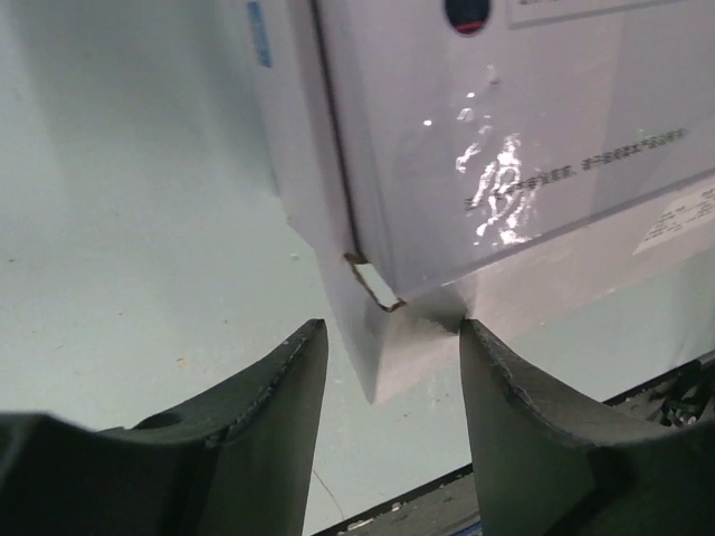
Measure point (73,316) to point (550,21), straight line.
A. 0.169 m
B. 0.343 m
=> A
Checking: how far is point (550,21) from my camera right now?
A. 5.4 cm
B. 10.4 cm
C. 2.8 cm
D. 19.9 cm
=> B
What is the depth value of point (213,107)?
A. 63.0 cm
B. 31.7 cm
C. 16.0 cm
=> C
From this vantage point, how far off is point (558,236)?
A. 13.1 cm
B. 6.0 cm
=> A
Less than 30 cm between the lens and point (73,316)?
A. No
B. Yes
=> B
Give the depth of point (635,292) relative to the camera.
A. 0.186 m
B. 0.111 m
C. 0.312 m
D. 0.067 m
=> C
